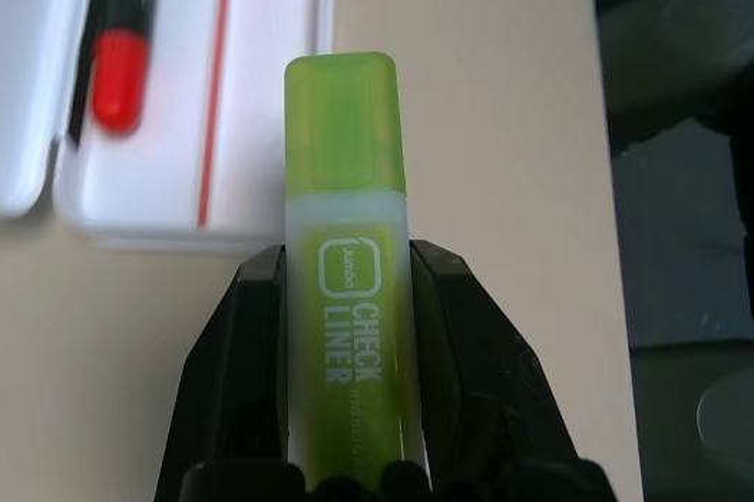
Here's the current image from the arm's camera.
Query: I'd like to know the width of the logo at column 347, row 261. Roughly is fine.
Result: About 1 cm.
